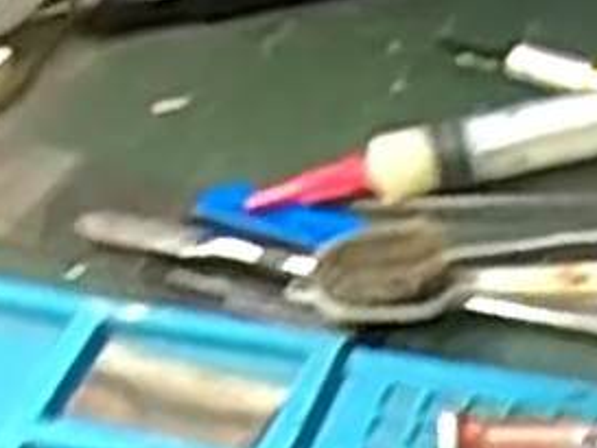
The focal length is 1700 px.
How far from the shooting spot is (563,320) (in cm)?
31.9

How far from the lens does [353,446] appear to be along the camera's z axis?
30.3 cm

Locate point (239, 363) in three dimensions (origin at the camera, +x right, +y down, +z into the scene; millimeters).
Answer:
(-11, 26, 323)

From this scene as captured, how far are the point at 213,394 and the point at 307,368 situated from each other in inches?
0.72

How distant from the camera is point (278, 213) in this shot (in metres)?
0.356

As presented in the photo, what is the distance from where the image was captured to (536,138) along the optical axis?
35.1cm

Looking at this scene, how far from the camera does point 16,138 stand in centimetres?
39.5

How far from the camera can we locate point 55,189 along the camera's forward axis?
37.2 centimetres

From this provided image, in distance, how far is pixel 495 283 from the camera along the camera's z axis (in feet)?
1.054

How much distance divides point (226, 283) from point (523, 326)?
6.1cm

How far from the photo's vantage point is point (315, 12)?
1.368 ft

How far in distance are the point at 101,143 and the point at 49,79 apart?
2.7 cm

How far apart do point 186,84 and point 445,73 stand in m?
0.060

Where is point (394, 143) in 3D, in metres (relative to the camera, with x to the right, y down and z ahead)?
(0.020, -0.017, 0.354)

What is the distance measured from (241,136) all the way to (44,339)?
0.080m

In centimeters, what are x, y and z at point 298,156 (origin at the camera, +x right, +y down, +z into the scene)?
(0.0, -1.5, 38.5)

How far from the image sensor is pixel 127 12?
0.418 metres
